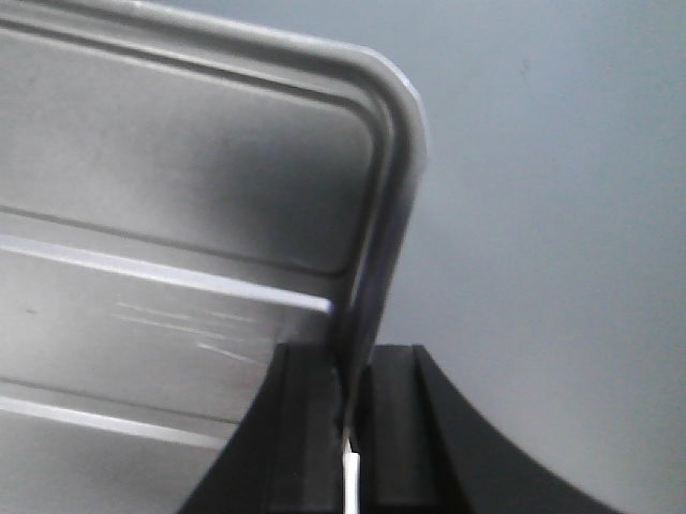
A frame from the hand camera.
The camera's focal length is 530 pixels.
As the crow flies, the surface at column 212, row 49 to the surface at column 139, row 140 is 25 millimetres.
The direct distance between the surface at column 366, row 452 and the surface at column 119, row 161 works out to 75 millimetres.
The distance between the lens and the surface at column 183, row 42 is 99 millimetres.
